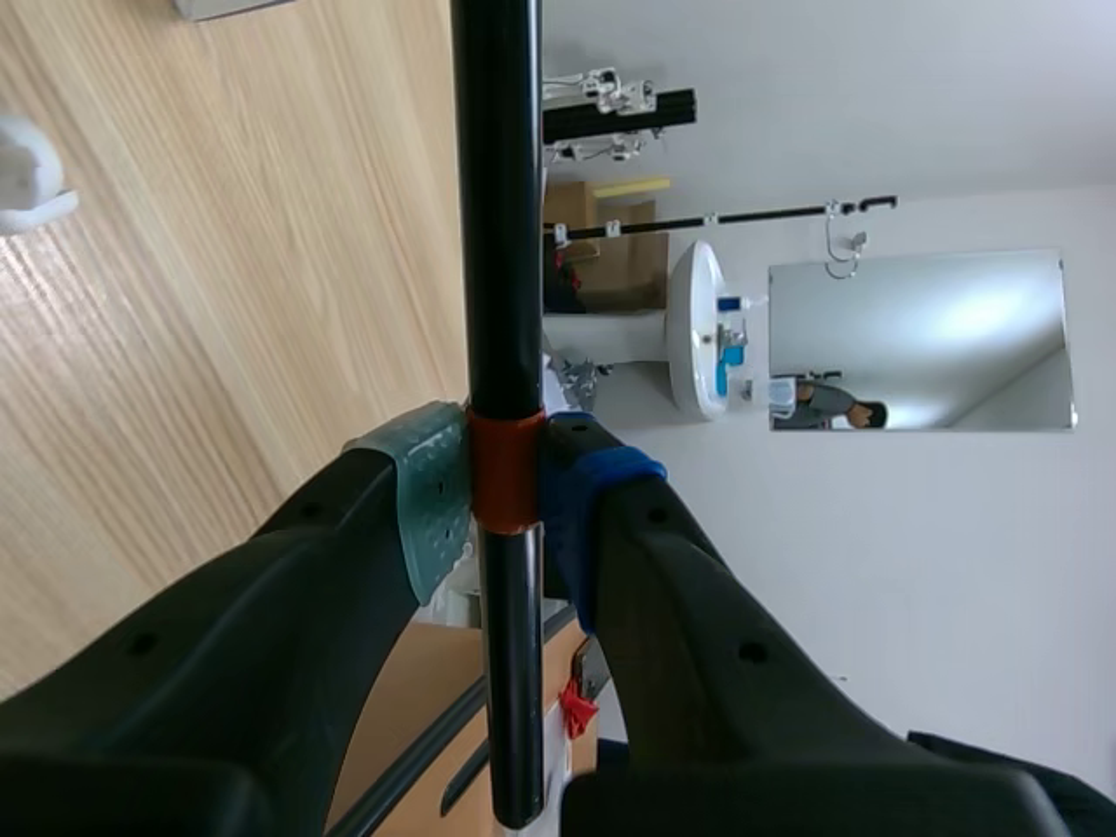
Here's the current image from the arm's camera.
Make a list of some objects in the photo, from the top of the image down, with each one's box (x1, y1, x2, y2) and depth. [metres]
- metal clamp: [609, 80, 657, 117], 1.659 m
- white plastic object: [0, 115, 78, 235], 0.170 m
- cardboard box: [542, 181, 600, 263], 2.371 m
- cardboard box: [575, 201, 668, 312], 2.428 m
- rectangular mirror: [771, 251, 1076, 431], 2.227 m
- white plastic object: [767, 377, 797, 418], 2.296 m
- red cloth: [560, 678, 598, 739], 0.722 m
- white plastic object: [493, 703, 574, 837], 0.703 m

